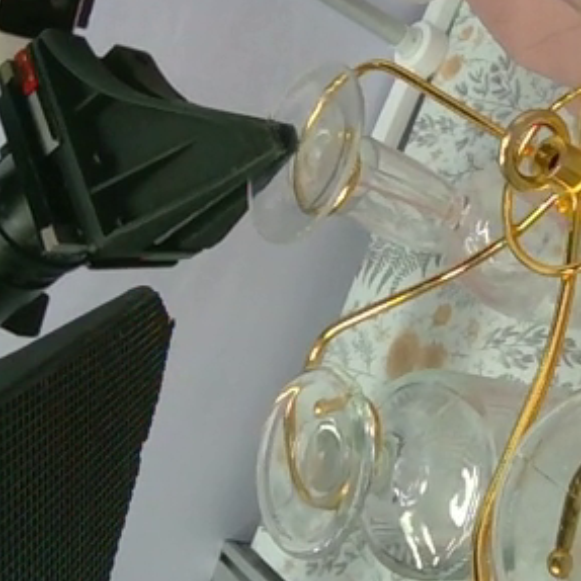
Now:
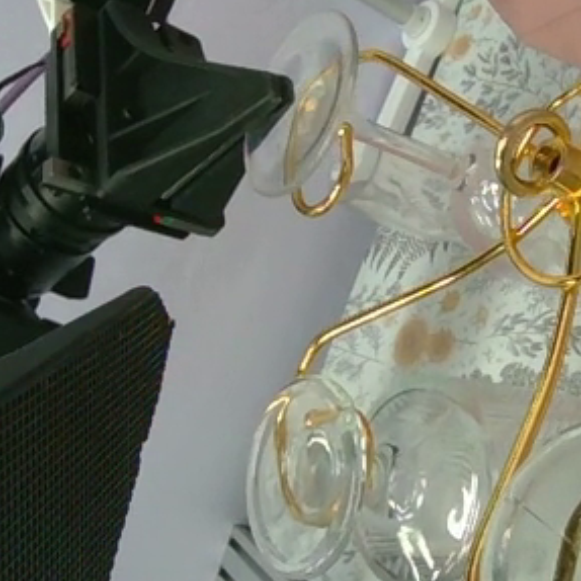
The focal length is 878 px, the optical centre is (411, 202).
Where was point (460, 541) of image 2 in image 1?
[462, 527]
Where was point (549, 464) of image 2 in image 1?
[553, 430]
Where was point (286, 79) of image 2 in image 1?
moved
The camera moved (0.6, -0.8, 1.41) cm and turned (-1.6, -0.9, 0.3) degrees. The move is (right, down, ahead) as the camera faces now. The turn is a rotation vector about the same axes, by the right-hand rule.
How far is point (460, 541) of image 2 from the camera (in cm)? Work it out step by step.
Match in image 1: (462, 527)
Lens distortion: small
Without the rotation = (462, 527) rotated by (1.6, 0.9, -0.3) degrees = (477, 499)
Disparity in y = 499 - 541 = -42 px
Pixels from centre = 499 - 202 = 297 px
Depth = (focal length * move down - pixels from centre * move ahead) / disparity = (878 * (-0.8) - 297 * 1.41) / (-42) = (-702.4 - 418.77) / (-42) = -1121.17 / (-42) = 26.7 cm
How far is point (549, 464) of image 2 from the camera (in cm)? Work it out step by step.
Match in image 1: (553, 430)
Lens distortion: small
Without the rotation = (553, 430) rotated by (1.6, 0.9, -0.3) degrees = (567, 404)
Disparity in y = 404 - 464 = -60 px
Pixels from centre = 404 - 202 = 202 px
Depth = (focal length * move down - pixels from centre * move ahead) / disparity = (878 * (-0.8) - 202 * 1.41) / (-60) = (-702.4 - 284.82) / (-60) = -987.22 / (-60) = 16.5 cm
